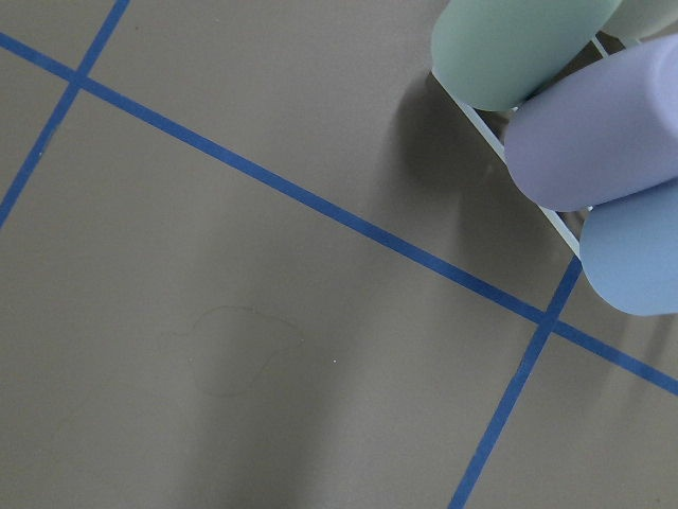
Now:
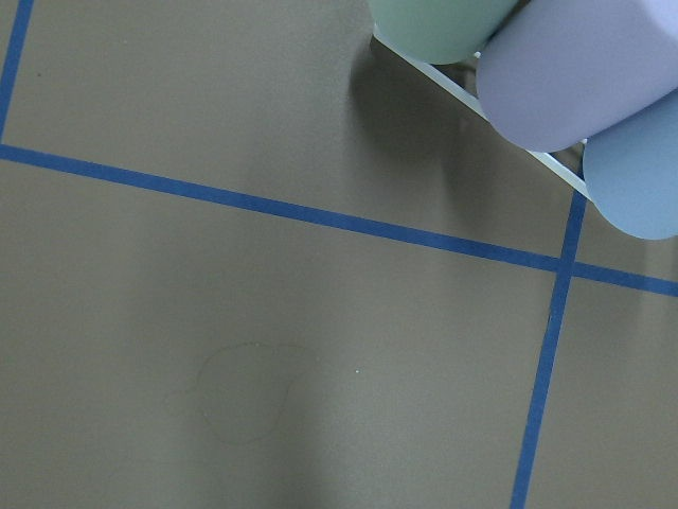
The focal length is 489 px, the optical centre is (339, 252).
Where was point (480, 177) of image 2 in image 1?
[492, 220]
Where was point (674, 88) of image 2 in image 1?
[670, 179]
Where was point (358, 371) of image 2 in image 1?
[335, 361]
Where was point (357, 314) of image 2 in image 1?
[349, 310]
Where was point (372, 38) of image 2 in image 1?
[429, 73]
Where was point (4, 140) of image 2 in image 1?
[91, 75]
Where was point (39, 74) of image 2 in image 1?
[136, 28]
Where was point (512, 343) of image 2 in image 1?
[480, 376]
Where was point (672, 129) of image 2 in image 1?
[660, 214]
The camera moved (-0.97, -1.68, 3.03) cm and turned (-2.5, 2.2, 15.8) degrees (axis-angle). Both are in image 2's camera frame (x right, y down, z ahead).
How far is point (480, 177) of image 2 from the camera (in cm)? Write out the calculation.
In image 1: (492, 220)
Lens distortion: small
Corrected for the turn = (492, 220) rotated by (2.5, -2.2, -15.8) degrees = (455, 161)
Parallax in x = 455 - 480 = -25 px
Pixels from centre = 455 - 339 = 116 px
Depth = (focal length * move right - pixels from centre * move ahead) / parallax = (489 * (-0.97) - 116 * 3.03) / (-25) = (-474.33 - 351.48) / (-25) = -825.81 / (-25) = 33.0 cm
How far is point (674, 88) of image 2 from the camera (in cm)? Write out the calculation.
In image 1: (670, 179)
Lens distortion: small
Corrected for the turn = (670, 179) rotated by (2.5, -2.2, -15.8) degrees = (613, 75)
Parallax in x = 613 - 674 = -61 px
Pixels from centre = 613 - 339 = 274 px
Depth = (focal length * move right - pixels from centre * move ahead) / parallax = (489 * (-0.97) - 274 * 3.03) / (-61) = (-474.33 - 830.22) / (-61) = -1304.55 / (-61) = 21.4 cm
